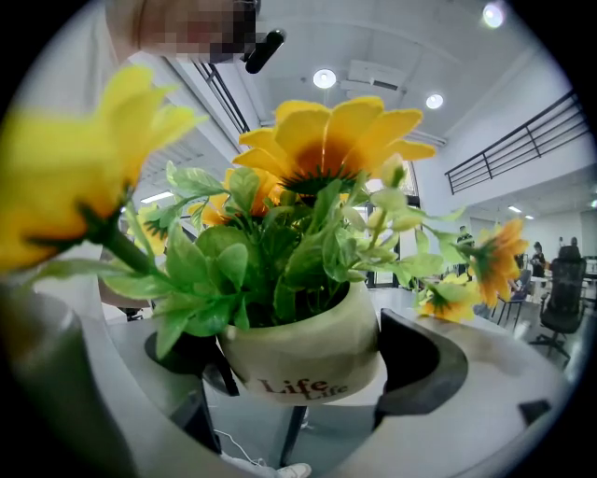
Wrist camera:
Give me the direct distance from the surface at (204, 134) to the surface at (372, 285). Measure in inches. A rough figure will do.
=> That's roughly 171 inches.
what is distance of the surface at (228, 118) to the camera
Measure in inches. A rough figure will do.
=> 53 inches from the camera.
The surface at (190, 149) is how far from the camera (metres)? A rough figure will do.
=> Close to 1.46 metres.
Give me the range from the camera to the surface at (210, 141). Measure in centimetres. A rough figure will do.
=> Estimated at 133 centimetres.
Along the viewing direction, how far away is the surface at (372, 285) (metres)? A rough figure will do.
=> About 3.27 metres from the camera.
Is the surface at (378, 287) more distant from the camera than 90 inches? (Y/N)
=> Y
